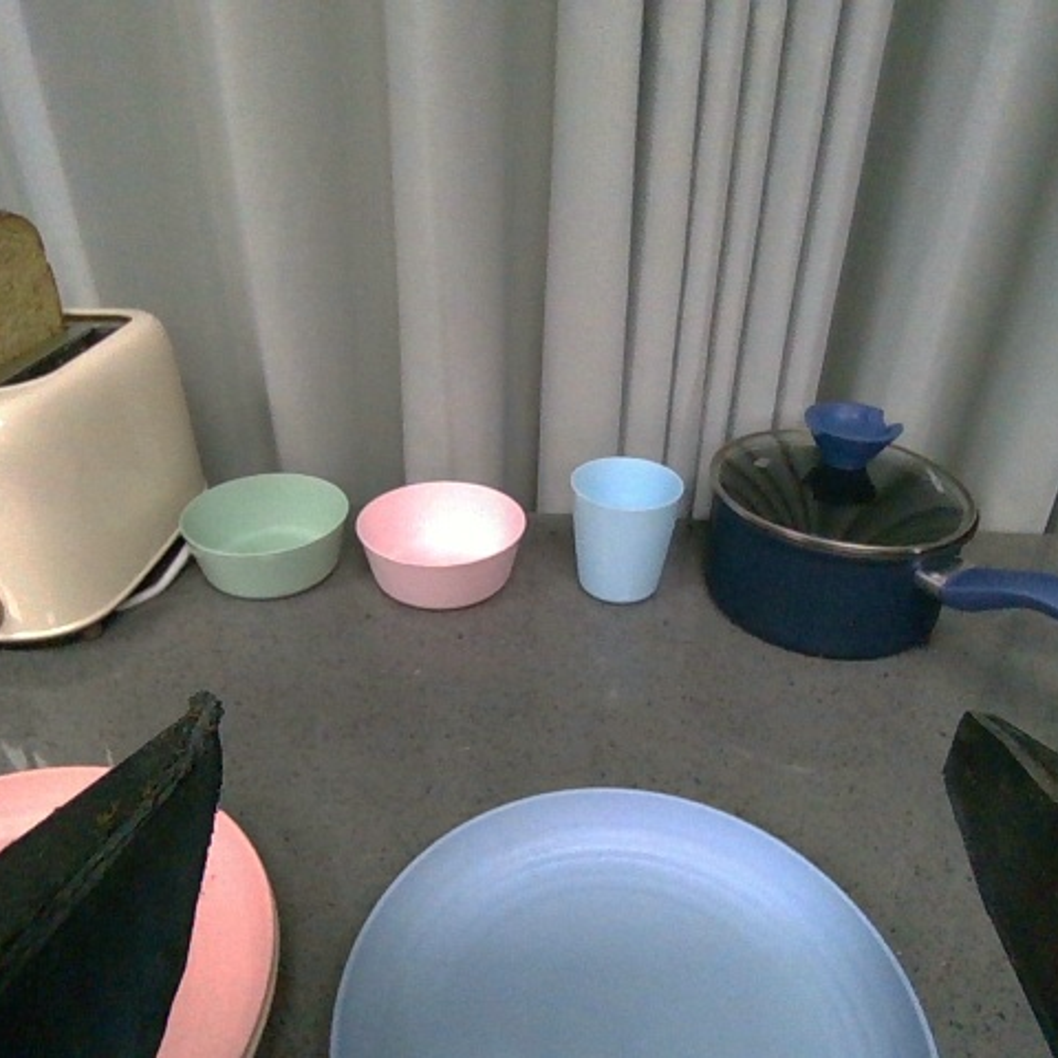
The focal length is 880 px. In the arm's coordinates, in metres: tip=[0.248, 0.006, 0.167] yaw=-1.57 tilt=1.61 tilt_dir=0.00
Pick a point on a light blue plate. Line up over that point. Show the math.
Light blue plate: pixel (580, 924)
Going straight down, the gripper lands: below the image
Error right in the image ≈ 0.018 m
Error up in the image ≈ 0.183 m
Image right, in the arm's axes = (cos(yaw), sin(yaw)) = (cos(-1.57), sin(-1.57)) = (0.001, -1.000)
Image up, in the arm's axes = (-sin(yaw), cos(yaw)) = (1.000, 0.001)
Move = error right × image right + error up × image up = 0.018 × (0.001, -1.000) + 0.183 × (1.000, 0.001) = (0.183, -0.018) m
Target = tip + move = (0.248, 0.006) + (0.183, -0.018) = (0.431, -0.012) m
Length of the move = √(0.183² + (-0.018)²) = 0.184 m
Lined up to begin with (within 0.02 m)? 0.184 ≥ 0.02, so no
